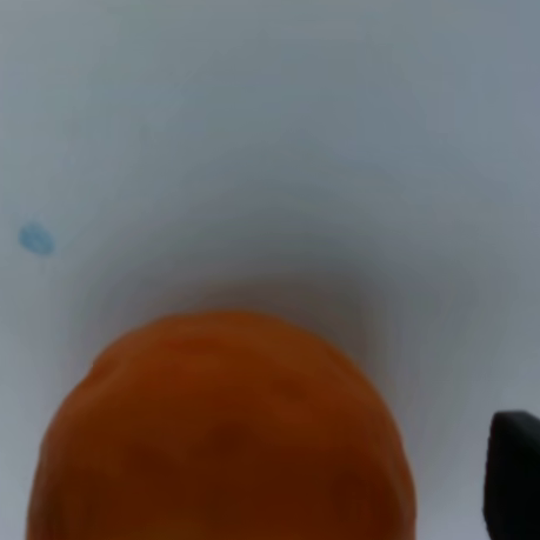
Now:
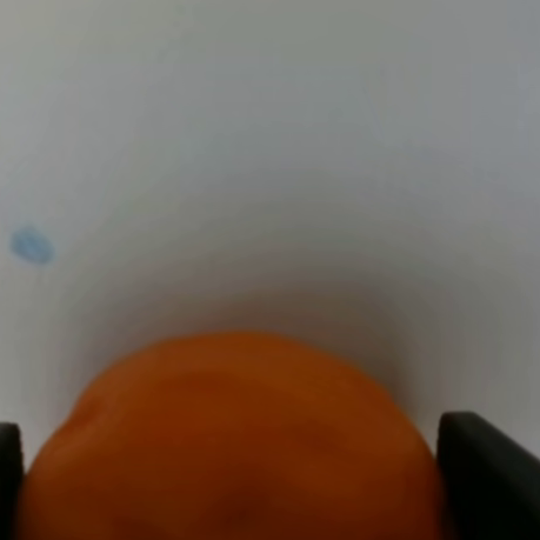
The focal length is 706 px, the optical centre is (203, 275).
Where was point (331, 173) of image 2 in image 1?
[289, 182]
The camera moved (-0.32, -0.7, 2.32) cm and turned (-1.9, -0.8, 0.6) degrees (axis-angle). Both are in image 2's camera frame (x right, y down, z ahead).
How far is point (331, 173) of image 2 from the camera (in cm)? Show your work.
Same point in image 1: (289, 182)
Lens distortion: small
Corrected for the turn = (289, 182) rotated by (1.9, 0.8, -0.6) degrees = (298, 157)
Parallax in x = 298 - 331 = -33 px
Pixels from centre = 298 - 203 = 95 px
Depth = (focal length * move right - pixels from centre * move ahead) / parallax = (706 * (-0.32) - 95 * 2.32) / (-33) = (-225.92 - 220.4) / (-33) = -446.32 / (-33) = 13.5 cm
